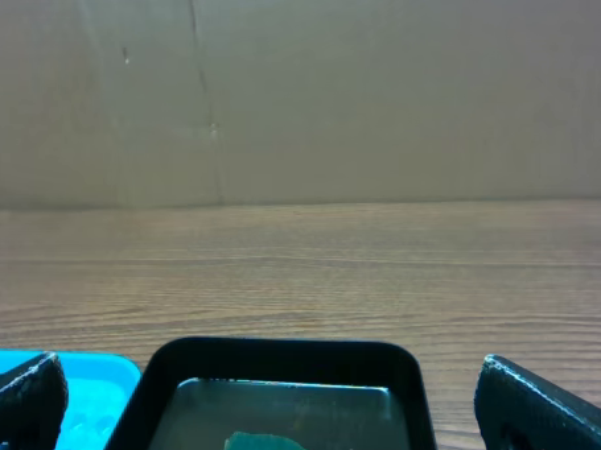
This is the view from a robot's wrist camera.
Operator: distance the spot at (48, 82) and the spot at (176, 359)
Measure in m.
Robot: Approximately 0.487 meters
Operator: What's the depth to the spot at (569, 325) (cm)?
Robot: Approximately 38.8 centimeters
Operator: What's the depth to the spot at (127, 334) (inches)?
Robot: Approximately 15.7 inches
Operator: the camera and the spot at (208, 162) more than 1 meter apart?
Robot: No
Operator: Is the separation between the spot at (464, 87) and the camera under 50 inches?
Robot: Yes
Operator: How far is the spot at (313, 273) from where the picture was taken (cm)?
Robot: Approximately 47.8 centimeters
